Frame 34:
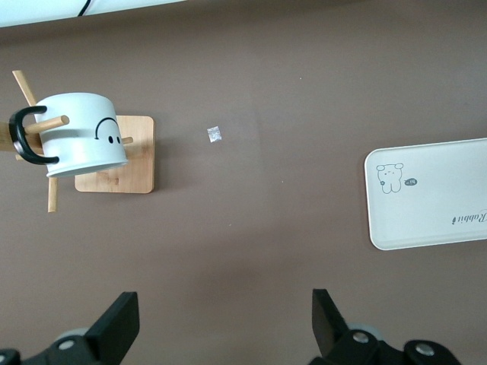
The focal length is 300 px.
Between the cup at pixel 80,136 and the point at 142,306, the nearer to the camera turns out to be the cup at pixel 80,136.
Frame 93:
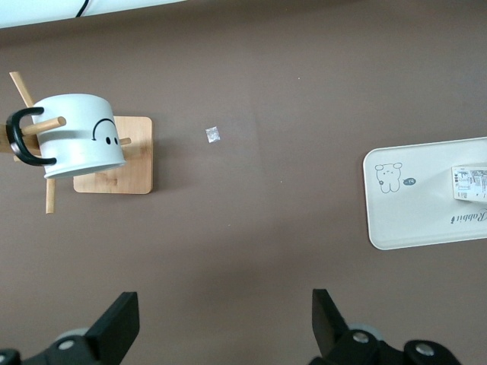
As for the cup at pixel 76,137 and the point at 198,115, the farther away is the point at 198,115.
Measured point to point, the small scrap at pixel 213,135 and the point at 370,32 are 39.7 centimetres apart.
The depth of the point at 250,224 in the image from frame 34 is 63.2 centimetres.
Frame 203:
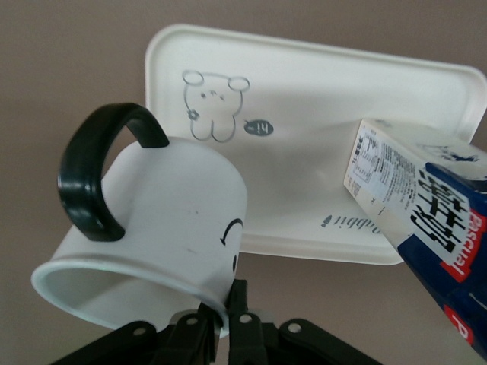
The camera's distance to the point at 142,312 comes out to 18.0 centimetres.
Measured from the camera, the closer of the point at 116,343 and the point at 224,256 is the point at 116,343.
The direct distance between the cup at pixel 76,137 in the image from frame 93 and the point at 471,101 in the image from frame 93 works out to 75.6 centimetres.
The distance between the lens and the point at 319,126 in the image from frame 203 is 28.1 centimetres.
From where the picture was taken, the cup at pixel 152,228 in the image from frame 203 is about 12.0 centimetres away.
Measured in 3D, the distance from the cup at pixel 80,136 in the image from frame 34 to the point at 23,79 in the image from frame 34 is 12.2 centimetres.
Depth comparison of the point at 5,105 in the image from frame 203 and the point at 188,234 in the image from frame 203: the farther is the point at 5,105 in the image from frame 203.
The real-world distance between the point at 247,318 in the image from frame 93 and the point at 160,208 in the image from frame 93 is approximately 30.3 centimetres.
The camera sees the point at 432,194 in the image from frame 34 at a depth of 63.6 centimetres.
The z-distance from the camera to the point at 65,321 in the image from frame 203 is 39.8 centimetres.
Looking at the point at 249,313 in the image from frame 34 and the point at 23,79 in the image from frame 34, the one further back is the point at 249,313 in the image from frame 34.
